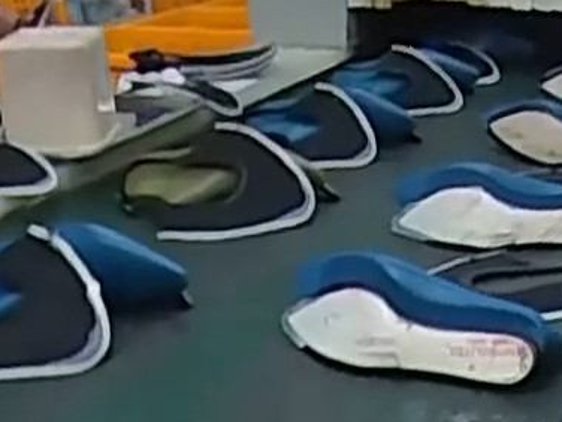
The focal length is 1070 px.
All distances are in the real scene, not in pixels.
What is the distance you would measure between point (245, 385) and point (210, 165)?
1.798 feet

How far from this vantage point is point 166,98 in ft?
6.846

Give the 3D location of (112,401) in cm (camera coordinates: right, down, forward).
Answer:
(-15.7, 17.9, 101.4)

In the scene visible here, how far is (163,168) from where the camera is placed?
60.61 inches

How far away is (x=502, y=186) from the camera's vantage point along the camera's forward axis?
1351mm

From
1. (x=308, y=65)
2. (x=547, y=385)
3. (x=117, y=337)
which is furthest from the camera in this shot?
(x=308, y=65)

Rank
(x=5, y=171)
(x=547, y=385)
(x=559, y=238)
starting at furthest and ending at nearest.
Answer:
(x=5, y=171)
(x=559, y=238)
(x=547, y=385)

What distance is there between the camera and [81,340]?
104.9cm

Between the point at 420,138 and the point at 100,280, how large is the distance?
36.76 inches

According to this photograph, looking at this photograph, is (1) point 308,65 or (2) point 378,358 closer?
(2) point 378,358

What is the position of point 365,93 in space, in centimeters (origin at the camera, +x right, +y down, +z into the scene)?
(15.6, -21.5, 199.6)

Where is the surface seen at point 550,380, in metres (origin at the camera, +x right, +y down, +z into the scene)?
(0.242, 0.151, 0.934)

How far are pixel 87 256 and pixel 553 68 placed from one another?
1.320 m

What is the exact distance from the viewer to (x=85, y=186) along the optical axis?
161.9 centimetres

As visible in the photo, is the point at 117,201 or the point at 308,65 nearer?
the point at 117,201

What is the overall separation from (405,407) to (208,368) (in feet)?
0.749

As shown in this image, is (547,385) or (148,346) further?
(148,346)

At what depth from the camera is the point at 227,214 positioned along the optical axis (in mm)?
1449

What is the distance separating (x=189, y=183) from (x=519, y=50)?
1193 millimetres

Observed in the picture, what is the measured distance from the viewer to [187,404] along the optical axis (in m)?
1.005

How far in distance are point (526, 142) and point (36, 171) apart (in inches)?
29.21

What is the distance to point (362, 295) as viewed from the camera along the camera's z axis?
1.034 metres

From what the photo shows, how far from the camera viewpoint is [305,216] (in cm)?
147.1
